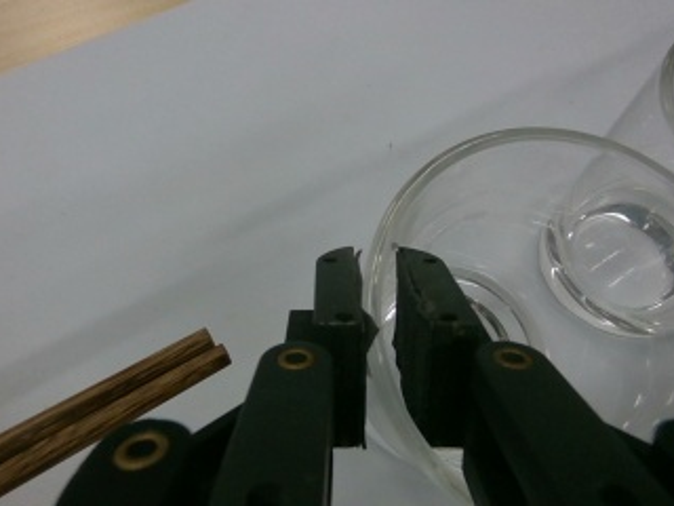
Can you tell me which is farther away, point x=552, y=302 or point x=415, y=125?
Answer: Point x=415, y=125.
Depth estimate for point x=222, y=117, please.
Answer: 0.21 m.
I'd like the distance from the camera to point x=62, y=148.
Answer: 0.20 m.
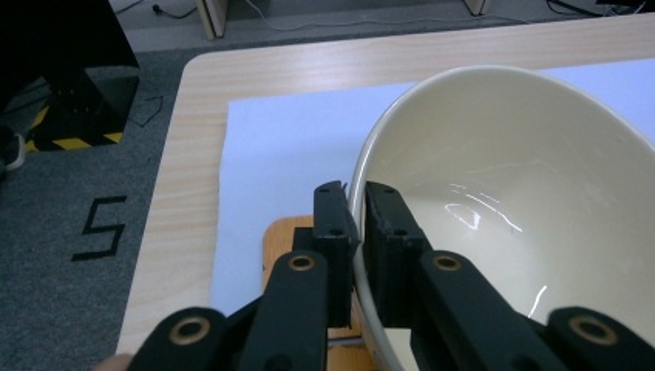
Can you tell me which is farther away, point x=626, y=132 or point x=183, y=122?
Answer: Point x=183, y=122.
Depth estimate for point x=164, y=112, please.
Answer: 1.22 m.
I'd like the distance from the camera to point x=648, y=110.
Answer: 0.24 m.
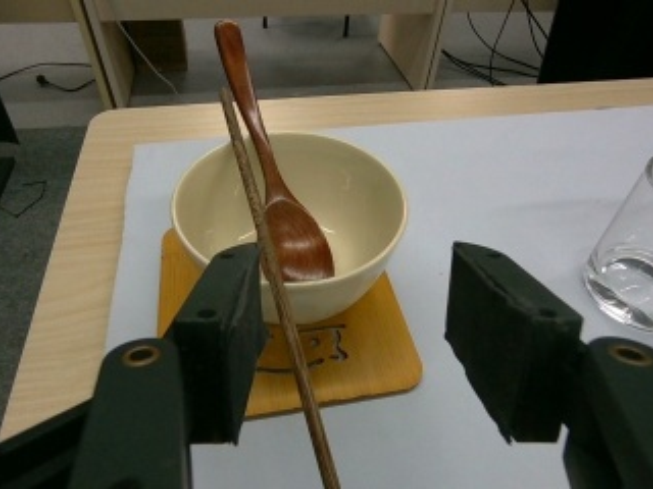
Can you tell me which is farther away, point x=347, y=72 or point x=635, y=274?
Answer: Point x=347, y=72.
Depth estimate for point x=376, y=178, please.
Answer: 0.26 m.
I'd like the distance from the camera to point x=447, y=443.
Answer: 0.22 m.
